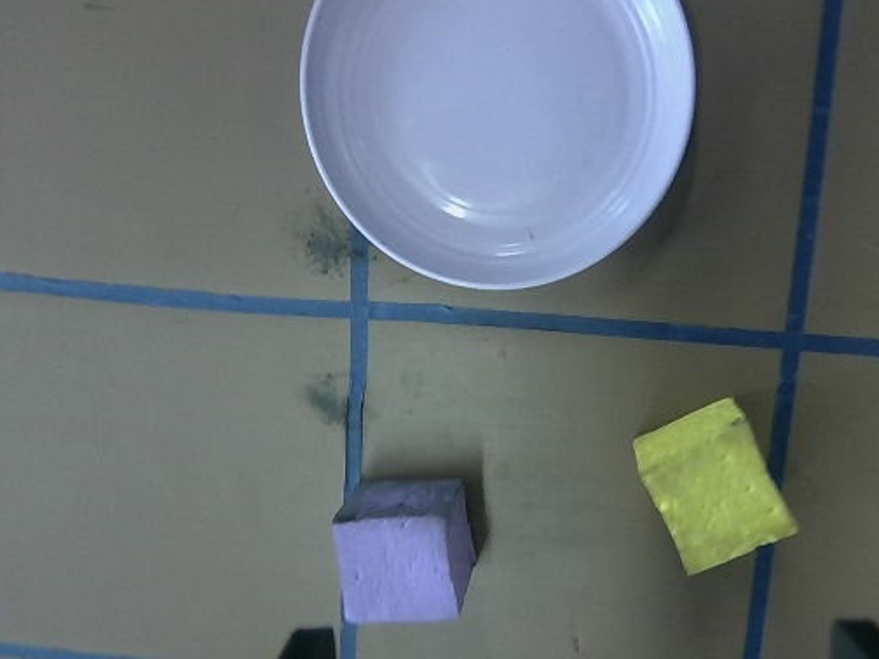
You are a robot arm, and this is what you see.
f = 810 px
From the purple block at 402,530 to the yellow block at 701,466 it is 155 mm.
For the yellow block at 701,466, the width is 57 mm.
